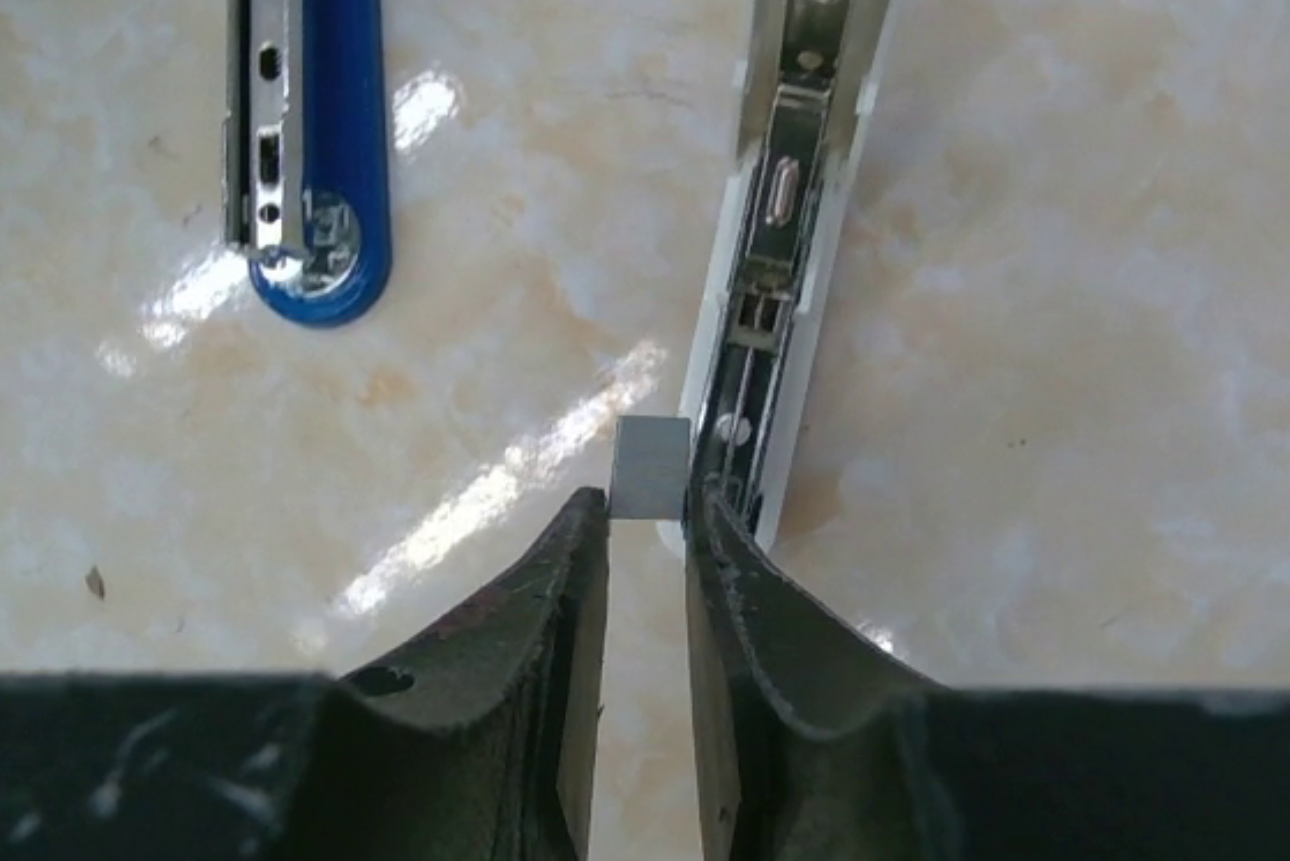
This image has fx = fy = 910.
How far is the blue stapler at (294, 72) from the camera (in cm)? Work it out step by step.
Real span ≈ 3.8 cm
Edge pixels: (228, 73), (380, 72)
Span in the image = sqrt((380 - 228)^2 + (73 - 72)^2) = 152 px
Distance from the camera = focal length * real span / span in the image = 910 * 3.8 / 152 = 22.8 cm
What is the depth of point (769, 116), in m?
0.189
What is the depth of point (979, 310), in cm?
22.6
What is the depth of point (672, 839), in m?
0.226
